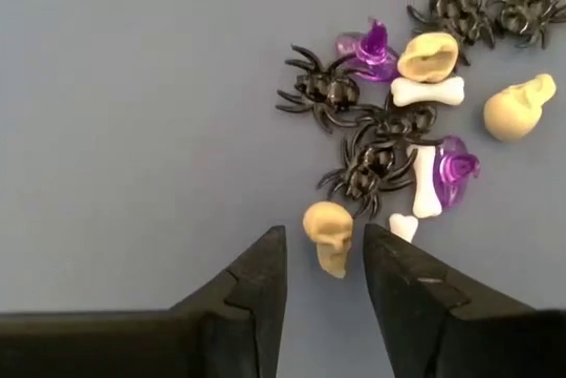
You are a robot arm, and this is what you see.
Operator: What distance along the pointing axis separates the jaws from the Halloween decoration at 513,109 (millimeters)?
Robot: 13 mm
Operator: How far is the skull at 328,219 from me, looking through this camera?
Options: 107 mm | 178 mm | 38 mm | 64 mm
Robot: 107 mm
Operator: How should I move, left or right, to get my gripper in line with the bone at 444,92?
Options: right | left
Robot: right
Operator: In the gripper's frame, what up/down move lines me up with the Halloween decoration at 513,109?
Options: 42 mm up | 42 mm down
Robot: 42 mm up
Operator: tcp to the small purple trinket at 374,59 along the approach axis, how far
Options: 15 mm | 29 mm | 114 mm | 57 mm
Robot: 29 mm
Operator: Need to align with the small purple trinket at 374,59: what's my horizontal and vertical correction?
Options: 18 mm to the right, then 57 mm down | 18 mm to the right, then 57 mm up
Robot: 18 mm to the right, then 57 mm up
